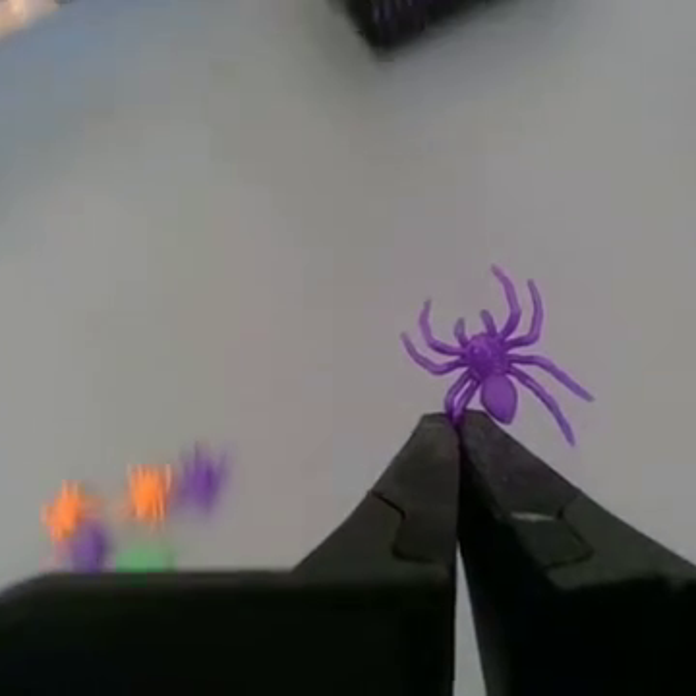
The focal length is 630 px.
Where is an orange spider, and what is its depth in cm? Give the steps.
Position in the image: (74, 505)
Edges: (49, 529), (83, 495)
Size in pixels = √((83 − 49)² + (529 − 495)²) = 48 px
True size ≈ 2.3 cm
Distance from the camera = focal length × true size ÷ size in pixels = 630 × 2.3 ÷ 48 = 30.2 cm
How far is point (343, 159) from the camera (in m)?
0.360
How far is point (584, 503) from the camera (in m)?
0.072
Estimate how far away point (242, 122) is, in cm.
39.9
